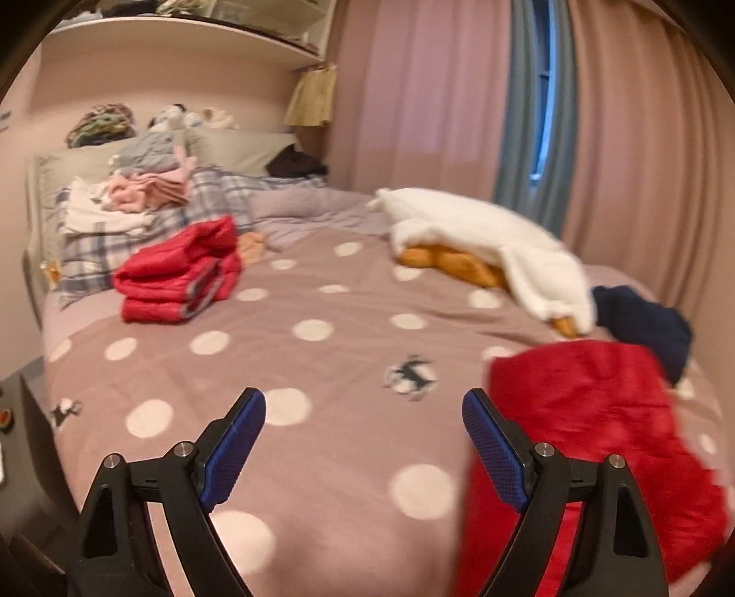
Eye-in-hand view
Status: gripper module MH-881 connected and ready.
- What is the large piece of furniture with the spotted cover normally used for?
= Sleeping on
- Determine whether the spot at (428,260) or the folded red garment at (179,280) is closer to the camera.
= folded red garment at (179,280)
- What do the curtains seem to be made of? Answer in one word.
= Fabric
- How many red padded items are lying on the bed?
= Two
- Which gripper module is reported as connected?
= MH-881
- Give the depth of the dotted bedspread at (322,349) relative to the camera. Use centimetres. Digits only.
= 44.3
